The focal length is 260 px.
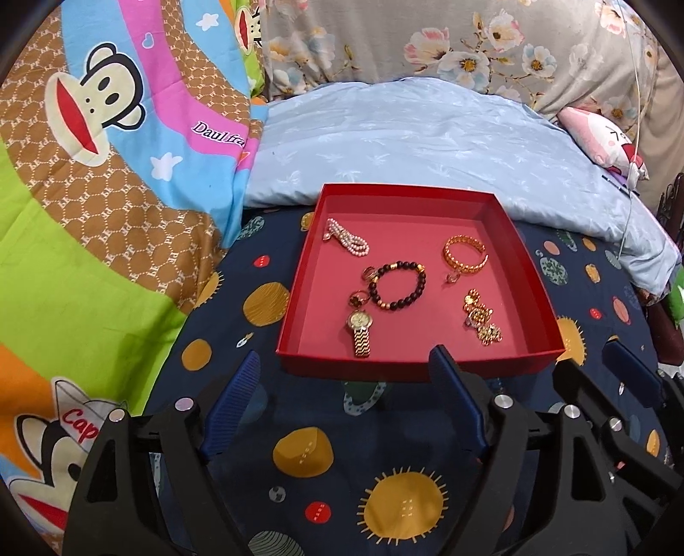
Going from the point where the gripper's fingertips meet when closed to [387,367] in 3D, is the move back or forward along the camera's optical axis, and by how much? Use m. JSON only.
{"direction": "forward", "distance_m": 0.051}

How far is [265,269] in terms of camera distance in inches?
12.06

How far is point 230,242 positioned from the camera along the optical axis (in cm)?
35.5

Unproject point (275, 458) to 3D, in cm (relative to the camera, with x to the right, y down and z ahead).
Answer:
(-5.2, 14.0, 16.4)

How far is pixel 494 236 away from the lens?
310 mm

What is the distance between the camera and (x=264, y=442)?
178 mm

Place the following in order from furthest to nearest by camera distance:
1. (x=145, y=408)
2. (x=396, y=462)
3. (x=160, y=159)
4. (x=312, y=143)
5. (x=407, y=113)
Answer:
(x=407, y=113) → (x=312, y=143) → (x=160, y=159) → (x=145, y=408) → (x=396, y=462)

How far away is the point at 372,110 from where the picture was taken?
63.6cm

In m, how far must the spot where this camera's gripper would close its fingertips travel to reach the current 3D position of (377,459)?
0.12

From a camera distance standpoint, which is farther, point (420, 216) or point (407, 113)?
point (407, 113)

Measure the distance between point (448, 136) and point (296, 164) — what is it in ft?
1.15

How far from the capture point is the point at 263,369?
224mm

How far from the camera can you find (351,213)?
1.189 feet

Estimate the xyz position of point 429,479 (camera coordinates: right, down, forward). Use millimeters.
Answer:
(68, 157, 152)

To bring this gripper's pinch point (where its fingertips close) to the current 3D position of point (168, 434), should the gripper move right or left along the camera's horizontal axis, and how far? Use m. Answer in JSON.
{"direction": "left", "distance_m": 0.050}

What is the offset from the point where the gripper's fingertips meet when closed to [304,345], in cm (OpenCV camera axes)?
(-3.5, 2.8, 10.6)

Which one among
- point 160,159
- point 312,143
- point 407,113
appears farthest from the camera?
point 407,113

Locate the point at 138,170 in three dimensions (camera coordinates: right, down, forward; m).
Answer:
(-0.294, -0.156, 0.271)

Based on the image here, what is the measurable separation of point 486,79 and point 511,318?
41.40 inches

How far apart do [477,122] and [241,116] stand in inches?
25.12

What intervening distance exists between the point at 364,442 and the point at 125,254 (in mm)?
313

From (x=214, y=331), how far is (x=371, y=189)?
25.9 cm

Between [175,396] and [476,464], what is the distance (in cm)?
28.0

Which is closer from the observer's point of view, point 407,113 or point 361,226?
point 361,226

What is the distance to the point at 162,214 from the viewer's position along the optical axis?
0.30 m

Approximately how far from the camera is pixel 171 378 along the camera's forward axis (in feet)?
0.70

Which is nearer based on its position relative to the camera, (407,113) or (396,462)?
(396,462)
